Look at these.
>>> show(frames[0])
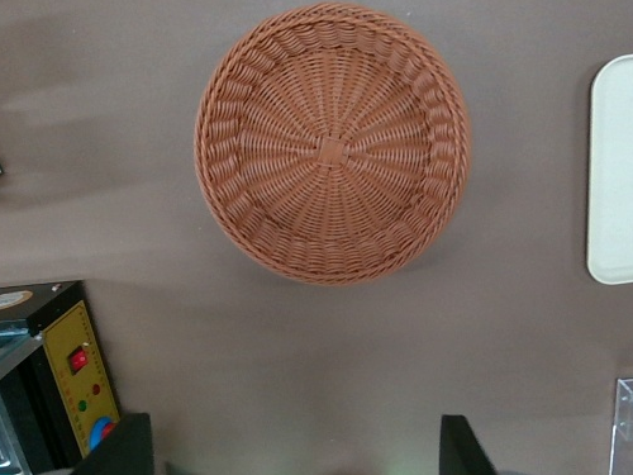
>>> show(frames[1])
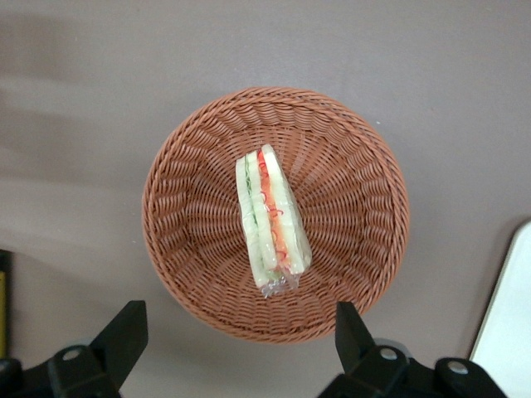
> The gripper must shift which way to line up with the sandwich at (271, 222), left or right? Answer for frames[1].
right
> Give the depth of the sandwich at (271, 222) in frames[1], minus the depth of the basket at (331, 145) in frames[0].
-10.2 inches
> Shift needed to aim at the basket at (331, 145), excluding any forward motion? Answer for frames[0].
0.3 inches to the right, 4.8 inches up
